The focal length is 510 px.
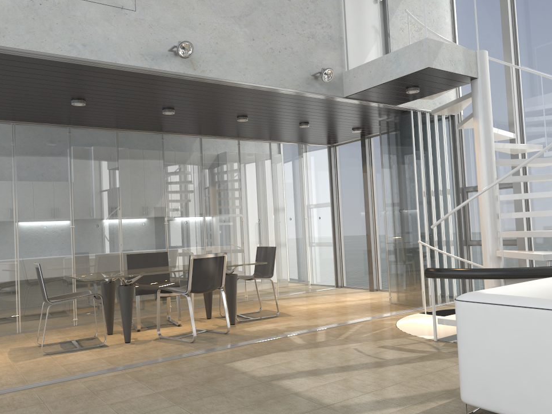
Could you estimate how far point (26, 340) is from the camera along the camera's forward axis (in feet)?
19.6

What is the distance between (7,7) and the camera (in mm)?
4064

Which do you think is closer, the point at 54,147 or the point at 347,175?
the point at 54,147

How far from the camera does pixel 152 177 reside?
296 inches

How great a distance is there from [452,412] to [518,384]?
1.75 feet

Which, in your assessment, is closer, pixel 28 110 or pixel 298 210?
pixel 28 110

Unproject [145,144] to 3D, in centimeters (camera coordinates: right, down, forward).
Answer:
(-193, -93, 751)

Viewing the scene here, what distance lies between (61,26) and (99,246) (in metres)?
3.51

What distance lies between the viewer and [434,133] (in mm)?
7142

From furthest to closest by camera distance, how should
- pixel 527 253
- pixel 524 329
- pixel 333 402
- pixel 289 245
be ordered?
pixel 289 245 > pixel 527 253 > pixel 333 402 > pixel 524 329

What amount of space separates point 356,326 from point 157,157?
153 inches

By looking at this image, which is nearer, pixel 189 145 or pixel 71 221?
pixel 71 221

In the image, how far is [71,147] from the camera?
689cm

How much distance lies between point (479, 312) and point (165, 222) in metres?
5.54

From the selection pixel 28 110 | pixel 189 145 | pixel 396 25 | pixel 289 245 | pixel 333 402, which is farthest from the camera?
pixel 289 245

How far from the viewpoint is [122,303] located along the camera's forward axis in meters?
5.48

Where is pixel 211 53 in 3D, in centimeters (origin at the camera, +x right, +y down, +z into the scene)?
(-65, -154, 509)

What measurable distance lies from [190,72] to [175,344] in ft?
9.15

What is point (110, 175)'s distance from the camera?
23.7ft

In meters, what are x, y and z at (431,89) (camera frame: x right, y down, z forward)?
(1.82, -1.38, 5.92)

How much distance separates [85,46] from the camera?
439 cm

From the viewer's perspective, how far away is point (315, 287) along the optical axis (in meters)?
9.14

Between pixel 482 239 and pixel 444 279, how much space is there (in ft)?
5.29
